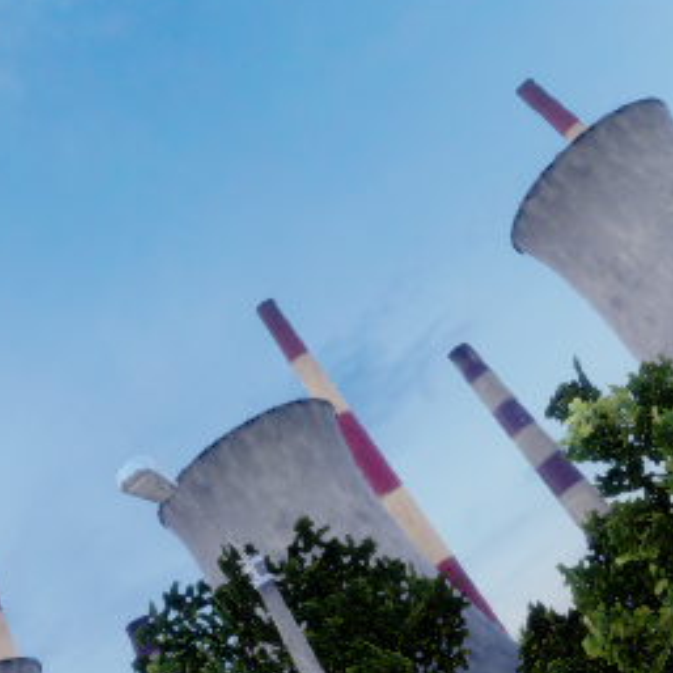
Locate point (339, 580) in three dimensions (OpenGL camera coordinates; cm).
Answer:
(1, -449, -1786)

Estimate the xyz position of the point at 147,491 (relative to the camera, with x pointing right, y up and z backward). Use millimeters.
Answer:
(-2563, -1933, -11925)

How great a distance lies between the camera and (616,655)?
15594 millimetres

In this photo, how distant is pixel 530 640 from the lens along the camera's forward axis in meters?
18.4

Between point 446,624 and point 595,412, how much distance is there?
15.1ft

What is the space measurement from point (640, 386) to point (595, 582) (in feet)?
15.9

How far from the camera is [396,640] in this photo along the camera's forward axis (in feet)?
55.4

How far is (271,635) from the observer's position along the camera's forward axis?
16.7 meters

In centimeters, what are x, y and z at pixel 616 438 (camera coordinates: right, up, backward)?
(500, -163, -1604)

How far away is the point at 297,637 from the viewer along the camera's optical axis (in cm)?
1285

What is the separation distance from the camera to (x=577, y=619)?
62.1 ft

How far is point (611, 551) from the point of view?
57.2 feet

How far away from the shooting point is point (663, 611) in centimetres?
1708

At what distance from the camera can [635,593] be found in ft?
63.0
